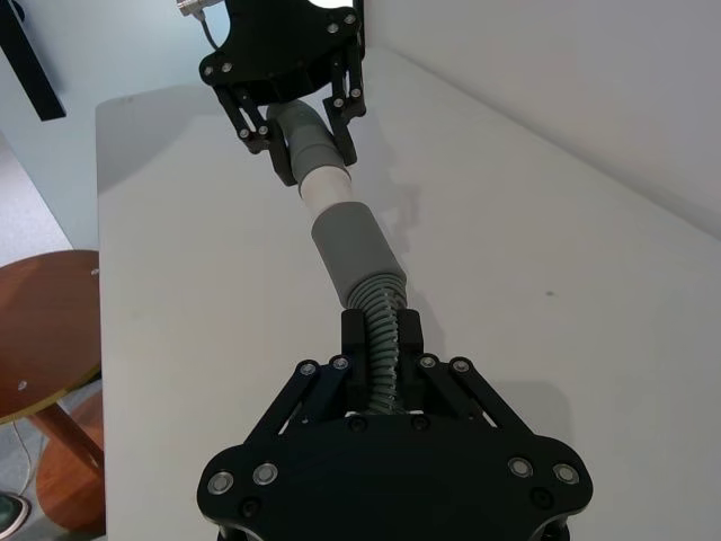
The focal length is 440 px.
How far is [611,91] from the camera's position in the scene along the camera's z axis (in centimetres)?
42.9

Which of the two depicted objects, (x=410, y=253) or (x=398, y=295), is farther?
(x=410, y=253)

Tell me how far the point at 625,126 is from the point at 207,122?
0.529 m

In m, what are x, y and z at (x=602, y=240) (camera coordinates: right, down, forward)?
(0.214, -0.027, 0.393)

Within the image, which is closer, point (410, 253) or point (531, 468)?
point (531, 468)

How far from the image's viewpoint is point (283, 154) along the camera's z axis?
0.252 meters

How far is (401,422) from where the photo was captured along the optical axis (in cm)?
11.8

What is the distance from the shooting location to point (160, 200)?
0.504 metres

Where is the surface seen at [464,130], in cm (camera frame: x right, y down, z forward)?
(12.7, -17.5, 55.0)

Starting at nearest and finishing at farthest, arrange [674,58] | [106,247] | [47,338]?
[674,58] < [106,247] < [47,338]

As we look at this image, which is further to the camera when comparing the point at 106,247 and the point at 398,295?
the point at 106,247

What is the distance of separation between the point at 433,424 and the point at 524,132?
0.494 m

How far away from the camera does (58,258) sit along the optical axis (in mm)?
794

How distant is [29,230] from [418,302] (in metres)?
1.733

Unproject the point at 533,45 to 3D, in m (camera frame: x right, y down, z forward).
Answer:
(0.190, -0.250, 0.488)

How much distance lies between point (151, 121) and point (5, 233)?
1.331 meters

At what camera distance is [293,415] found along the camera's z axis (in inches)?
5.49

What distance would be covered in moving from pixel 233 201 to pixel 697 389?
443 millimetres

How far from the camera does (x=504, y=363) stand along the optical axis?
314 millimetres

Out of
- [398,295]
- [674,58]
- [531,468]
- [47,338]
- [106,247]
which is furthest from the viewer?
[47,338]

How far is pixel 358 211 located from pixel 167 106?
0.621 metres

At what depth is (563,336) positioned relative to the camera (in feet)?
1.066

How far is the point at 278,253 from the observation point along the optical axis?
42.2 cm
